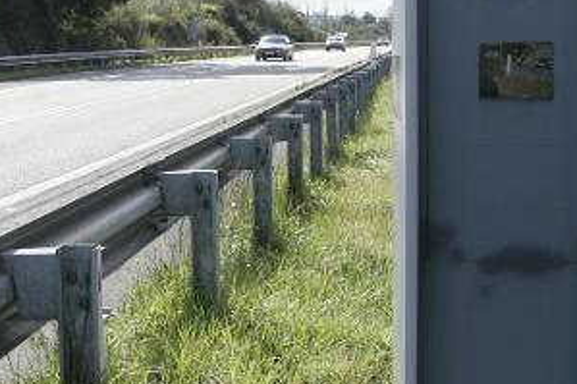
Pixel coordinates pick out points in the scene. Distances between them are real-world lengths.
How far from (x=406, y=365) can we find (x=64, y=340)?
3.22 feet

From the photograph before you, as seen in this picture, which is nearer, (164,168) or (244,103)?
(164,168)

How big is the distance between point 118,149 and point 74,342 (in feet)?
32.8

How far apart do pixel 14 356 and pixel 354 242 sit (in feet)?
8.64

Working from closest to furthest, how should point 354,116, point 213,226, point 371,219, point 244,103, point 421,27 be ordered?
point 421,27 < point 213,226 < point 371,219 < point 354,116 < point 244,103

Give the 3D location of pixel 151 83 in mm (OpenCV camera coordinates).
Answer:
(-3221, -2542, 29930)

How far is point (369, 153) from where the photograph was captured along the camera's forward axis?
1374 cm

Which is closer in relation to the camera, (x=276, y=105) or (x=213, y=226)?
(x=213, y=226)

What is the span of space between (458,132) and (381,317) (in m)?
2.62

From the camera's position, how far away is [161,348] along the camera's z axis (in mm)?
4722

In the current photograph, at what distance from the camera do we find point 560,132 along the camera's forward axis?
122 inches

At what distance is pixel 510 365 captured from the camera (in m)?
3.16

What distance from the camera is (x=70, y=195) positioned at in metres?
8.38

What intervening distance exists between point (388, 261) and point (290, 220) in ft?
4.04

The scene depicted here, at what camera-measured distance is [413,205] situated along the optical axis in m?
3.06

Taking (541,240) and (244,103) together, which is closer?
(541,240)

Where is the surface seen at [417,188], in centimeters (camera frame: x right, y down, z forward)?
(31, -1, 308)

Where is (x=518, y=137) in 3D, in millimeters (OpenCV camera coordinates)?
(550, -130, 3108)

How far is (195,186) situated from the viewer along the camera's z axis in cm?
531

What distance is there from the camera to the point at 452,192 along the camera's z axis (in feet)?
10.2

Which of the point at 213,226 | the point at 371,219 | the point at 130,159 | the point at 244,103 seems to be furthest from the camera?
the point at 244,103

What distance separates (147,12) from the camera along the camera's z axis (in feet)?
224

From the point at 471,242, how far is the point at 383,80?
28079mm
